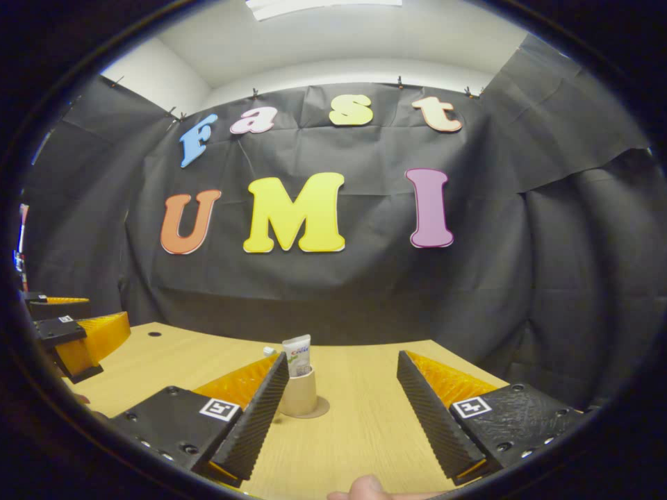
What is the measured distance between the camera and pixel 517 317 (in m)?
0.541

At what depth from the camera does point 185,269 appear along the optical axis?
72.2cm

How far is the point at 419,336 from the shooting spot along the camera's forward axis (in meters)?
0.629

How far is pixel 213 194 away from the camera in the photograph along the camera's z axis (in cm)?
78.7

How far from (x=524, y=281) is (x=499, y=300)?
132 mm

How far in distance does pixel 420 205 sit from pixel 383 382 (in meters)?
0.577

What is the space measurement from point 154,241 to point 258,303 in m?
0.637

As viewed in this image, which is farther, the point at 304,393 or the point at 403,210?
the point at 403,210

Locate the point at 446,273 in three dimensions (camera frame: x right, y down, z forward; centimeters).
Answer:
(35.1, 8.3, 62.7)

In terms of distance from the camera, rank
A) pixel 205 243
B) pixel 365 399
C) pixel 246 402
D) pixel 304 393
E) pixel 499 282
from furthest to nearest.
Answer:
pixel 205 243, pixel 499 282, pixel 365 399, pixel 304 393, pixel 246 402

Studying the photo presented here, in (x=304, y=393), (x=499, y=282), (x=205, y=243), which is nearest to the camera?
(x=304, y=393)

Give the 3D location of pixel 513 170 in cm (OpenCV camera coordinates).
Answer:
(71.7, -37.5, 61.9)

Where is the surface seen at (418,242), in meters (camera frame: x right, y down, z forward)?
(0.257, -0.029, 0.641)

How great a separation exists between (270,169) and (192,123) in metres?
0.818

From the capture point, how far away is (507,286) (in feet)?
1.863

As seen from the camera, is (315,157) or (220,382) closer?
(220,382)

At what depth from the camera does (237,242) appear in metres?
0.722

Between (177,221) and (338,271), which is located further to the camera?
(177,221)

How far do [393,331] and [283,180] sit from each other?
70.1cm

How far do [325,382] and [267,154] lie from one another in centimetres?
89.6

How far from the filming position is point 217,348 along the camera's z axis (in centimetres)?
53.7

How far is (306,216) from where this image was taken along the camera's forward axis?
724 millimetres

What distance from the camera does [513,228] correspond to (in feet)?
1.954
